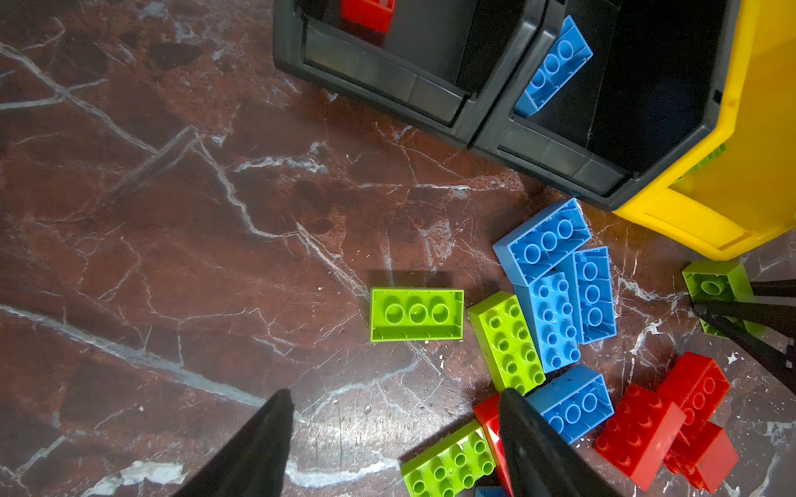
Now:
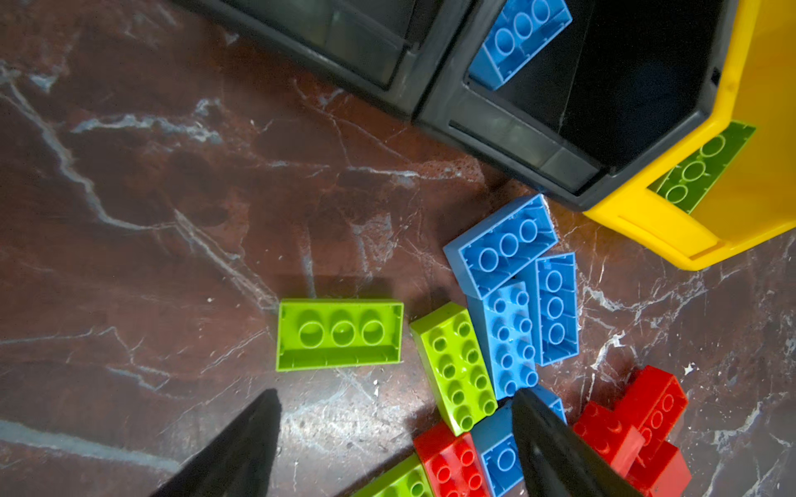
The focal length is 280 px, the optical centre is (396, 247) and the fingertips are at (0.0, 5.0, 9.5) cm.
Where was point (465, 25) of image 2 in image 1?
[512, 78]
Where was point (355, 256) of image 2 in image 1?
[423, 254]
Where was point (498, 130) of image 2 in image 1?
[537, 149]
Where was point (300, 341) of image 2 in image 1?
[386, 319]
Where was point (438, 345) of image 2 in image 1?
[493, 323]
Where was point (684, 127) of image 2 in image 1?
[694, 137]
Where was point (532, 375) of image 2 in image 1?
[575, 352]
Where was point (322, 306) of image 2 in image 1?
[401, 292]
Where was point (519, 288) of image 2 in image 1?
[559, 277]
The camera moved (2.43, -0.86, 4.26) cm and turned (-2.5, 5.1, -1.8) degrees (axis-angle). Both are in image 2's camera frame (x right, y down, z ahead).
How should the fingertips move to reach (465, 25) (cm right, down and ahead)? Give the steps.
Same point in image 1: (512, 78)
Lens distortion: small
With the camera's turn undone = (512, 78) rotated by (2.5, -5.1, 1.8) degrees = (492, 70)
Parallax in y = 70 − 25 = 45 px
Pixels from centre = 70 − 247 = -177 px
Depth = (focal length × move down − pixels from centre × move ahead) ÷ parallax = (280 × (-0.86) − (-177) × 4.26) ÷ 45 = (-240.8 − (-754.02)) ÷ 45 = 513.22 ÷ 45 = 11.4 cm
Right of the camera ≈ 2.8 cm
Down from the camera ≈ -8.5 cm
Offset = (right, down, depth) − fingertips = (2.8, -8.5, 11.4) − (0.0, 5.0, 9.5) = (2.8, -13.5, 1.9) cm
Between the fingers? no
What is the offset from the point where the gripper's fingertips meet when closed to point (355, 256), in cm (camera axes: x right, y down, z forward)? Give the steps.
Same point in image 1: (423, 254)
Lens distortion: small
With the camera's turn undone = (423, 254) rotated by (2.5, -5.1, 1.8) degrees = (398, 242)
Parallax in x = 398 − 355 = 43 px
Pixels from centre = 398 − 396 = 2 px
Depth = (focal length × move right − pixels from centre × move ahead) ÷ parallax = (280 × 2.43 − 2 × 4.26) ÷ 43 = (680.4 − 8.52) ÷ 43 = 671.88 ÷ 43 = 15.6 cm
Right of the camera = (x − centre x) × depth ÷ focal length = (355 − 396) × 15.6 ÷ 280 = -2.3 cm
Down from the camera = (y − centre y) × depth ÷ focal length = (256 − 247) × 15.6 ÷ 280 = 0.5 cm
Offset = (right, down, depth) − fingertips = (-2.3, 0.5, 15.6) − (0.0, 5.0, 9.5) = (-2.3, -4.5, 6.1) cm
Between the fingers? no
